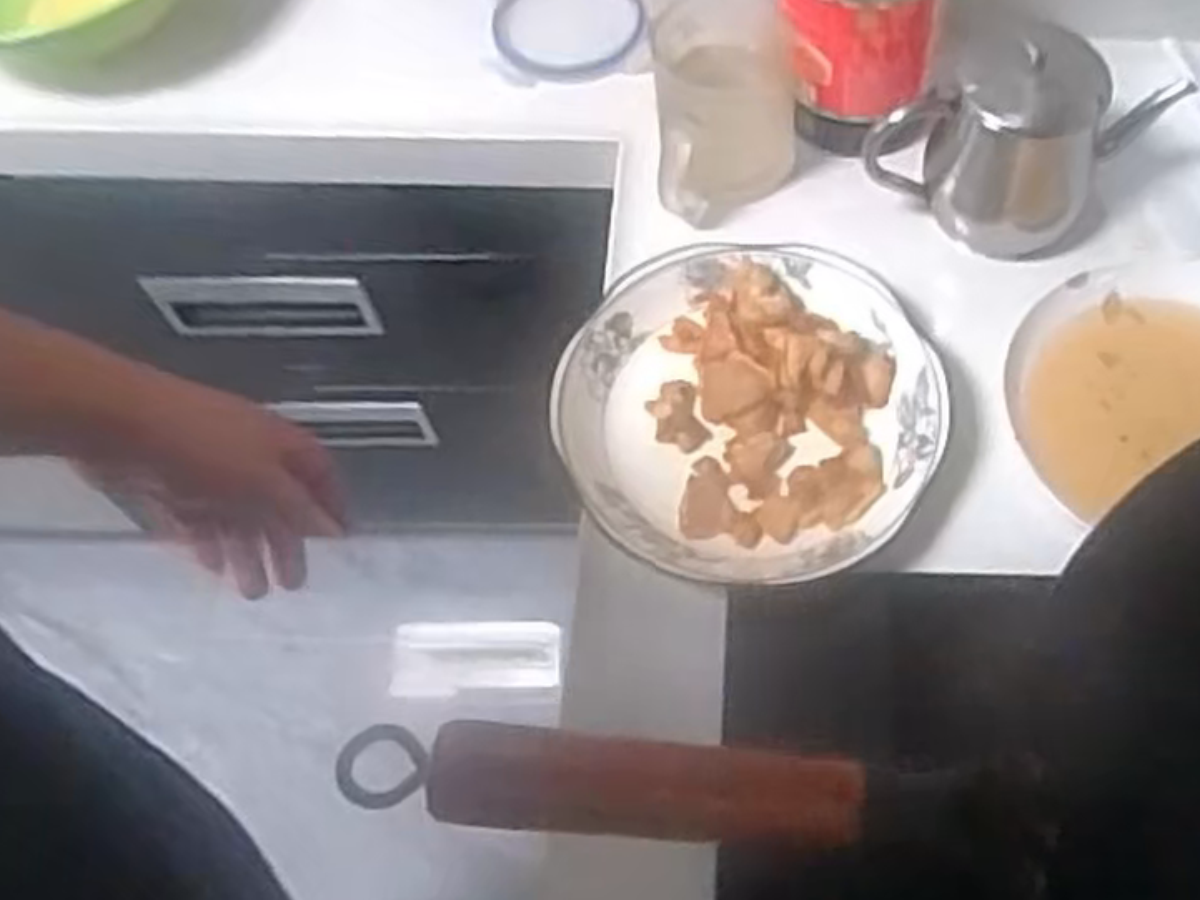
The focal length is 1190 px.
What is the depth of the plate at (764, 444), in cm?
61.8
